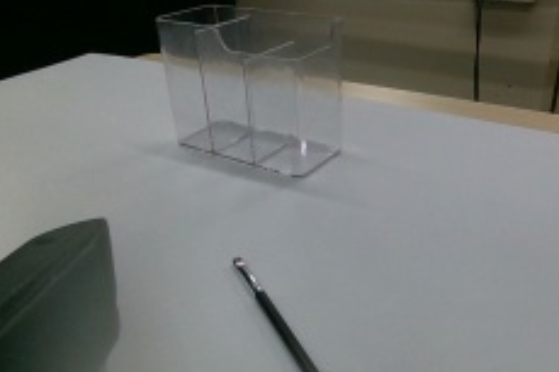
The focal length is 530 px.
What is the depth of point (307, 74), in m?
0.342
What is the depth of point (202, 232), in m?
0.317
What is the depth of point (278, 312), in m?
0.254
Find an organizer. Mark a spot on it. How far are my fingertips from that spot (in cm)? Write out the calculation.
Where the fingertips would meet: at (364, 231), depth: about 11.2 cm
Organizer: at (253, 59), depth: about 34.4 cm
Ahead = object depth - fingertip depth = 34.4 - 11.2 = 23.2 cm
Right of the fingertips: about -5.3 cm
Down from the fingertips: about -9.8 cm
Total distance = sqrt(ahead^2 + right^2 + down^2) = sqrt(23.2^2 + (-5.3)^2 + (-9.8)^2) = 25.7 cm
